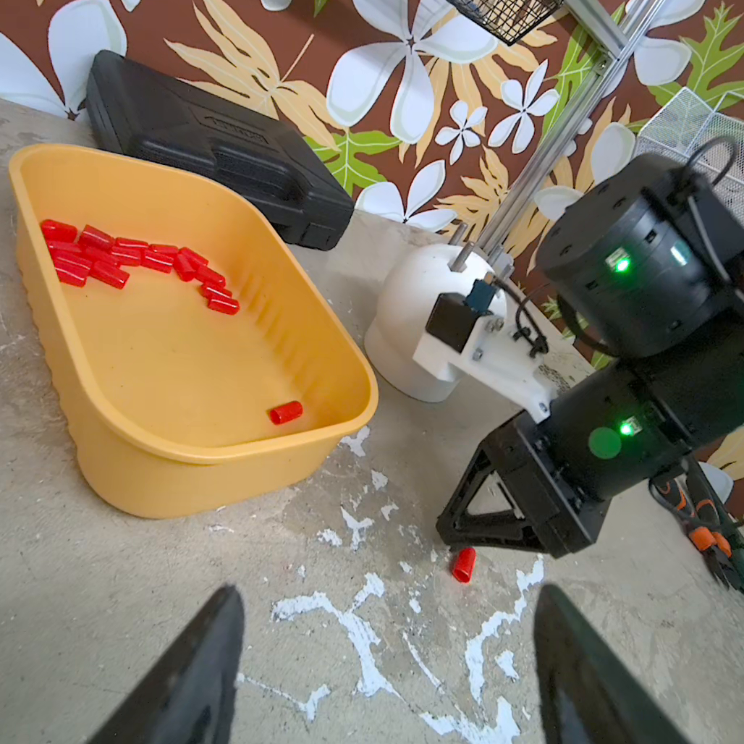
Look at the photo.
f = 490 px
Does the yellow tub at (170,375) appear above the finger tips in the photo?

yes

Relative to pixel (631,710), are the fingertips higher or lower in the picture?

higher

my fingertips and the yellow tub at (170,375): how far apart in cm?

25.4 cm

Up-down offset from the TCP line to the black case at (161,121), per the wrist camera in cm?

up by 5.5 cm

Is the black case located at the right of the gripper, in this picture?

no

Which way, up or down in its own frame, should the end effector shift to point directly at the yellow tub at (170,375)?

down

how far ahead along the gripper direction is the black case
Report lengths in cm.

39.0 cm

